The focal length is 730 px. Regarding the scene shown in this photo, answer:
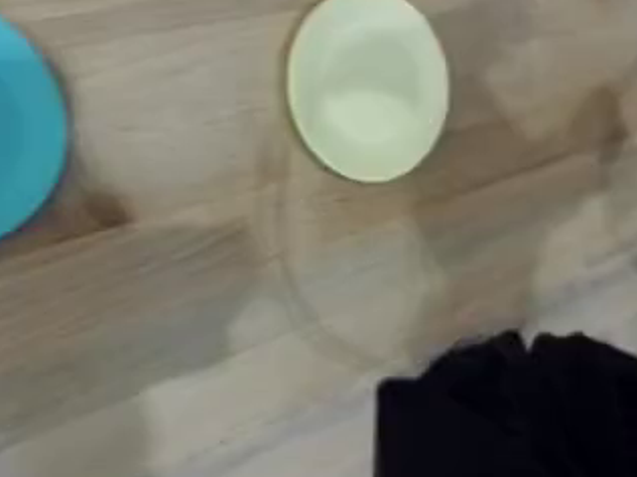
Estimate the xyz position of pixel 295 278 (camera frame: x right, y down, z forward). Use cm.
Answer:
(-1.4, 2.5, 44.5)

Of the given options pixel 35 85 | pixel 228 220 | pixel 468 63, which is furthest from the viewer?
pixel 468 63

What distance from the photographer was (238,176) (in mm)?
425

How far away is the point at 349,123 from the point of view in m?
0.453

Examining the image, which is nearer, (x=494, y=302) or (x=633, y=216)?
(x=494, y=302)

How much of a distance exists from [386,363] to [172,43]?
0.235m

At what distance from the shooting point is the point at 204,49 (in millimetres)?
412

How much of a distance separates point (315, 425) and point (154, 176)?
18.3 cm

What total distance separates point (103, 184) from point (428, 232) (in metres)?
0.211

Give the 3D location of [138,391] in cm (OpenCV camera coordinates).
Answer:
(-9.9, 8.4, 40.3)

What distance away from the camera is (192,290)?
1.363ft

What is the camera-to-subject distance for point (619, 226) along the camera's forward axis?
58.1 centimetres

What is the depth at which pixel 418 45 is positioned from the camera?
47.3 centimetres

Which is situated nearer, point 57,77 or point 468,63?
point 57,77

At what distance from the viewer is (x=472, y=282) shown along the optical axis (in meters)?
0.511

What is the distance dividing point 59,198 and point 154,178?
0.162 ft

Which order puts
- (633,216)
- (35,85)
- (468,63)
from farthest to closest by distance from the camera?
(633,216) → (468,63) → (35,85)

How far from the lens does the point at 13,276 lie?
0.372 metres

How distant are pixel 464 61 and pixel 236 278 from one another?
21.4 centimetres

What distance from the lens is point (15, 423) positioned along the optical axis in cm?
37.4

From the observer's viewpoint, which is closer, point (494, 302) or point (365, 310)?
point (365, 310)

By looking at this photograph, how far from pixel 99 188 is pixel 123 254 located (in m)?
0.036

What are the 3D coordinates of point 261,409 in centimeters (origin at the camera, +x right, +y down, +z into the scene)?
(-3.5, 10.4, 43.9)
